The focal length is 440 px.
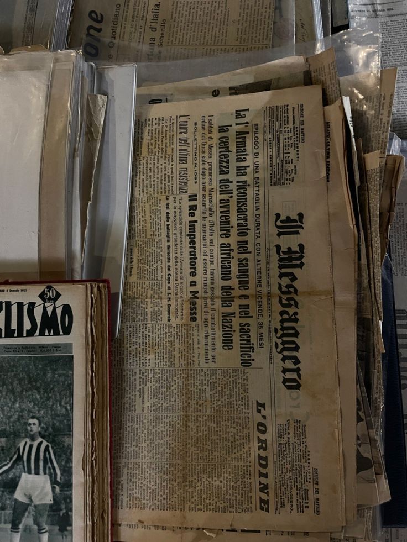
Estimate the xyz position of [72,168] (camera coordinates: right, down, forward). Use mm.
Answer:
(-152, -119, 513)

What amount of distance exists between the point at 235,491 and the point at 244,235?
0.98ft

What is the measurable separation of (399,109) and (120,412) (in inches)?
22.7

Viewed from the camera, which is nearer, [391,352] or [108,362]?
[108,362]

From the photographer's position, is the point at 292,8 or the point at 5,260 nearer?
the point at 5,260

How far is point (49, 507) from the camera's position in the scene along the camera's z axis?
1.50ft

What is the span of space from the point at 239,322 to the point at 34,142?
1.04 feet

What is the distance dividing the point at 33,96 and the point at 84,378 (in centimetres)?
32

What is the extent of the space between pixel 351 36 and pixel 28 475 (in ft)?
2.14

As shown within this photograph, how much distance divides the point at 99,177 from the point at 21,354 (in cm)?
23

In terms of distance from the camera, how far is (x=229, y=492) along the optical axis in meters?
0.51

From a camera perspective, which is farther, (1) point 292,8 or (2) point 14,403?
(1) point 292,8

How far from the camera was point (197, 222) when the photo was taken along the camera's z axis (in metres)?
0.55

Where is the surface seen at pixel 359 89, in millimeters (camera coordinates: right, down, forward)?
(189, -221, 536)

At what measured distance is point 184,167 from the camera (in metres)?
0.56

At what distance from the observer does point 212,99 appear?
562 millimetres

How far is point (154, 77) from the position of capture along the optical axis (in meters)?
0.61

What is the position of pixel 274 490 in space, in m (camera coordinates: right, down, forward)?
(0.08, 0.25, 0.50)

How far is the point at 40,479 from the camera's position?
0.46 metres

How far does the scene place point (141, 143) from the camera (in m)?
0.57

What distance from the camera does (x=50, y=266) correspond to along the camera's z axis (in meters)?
0.50
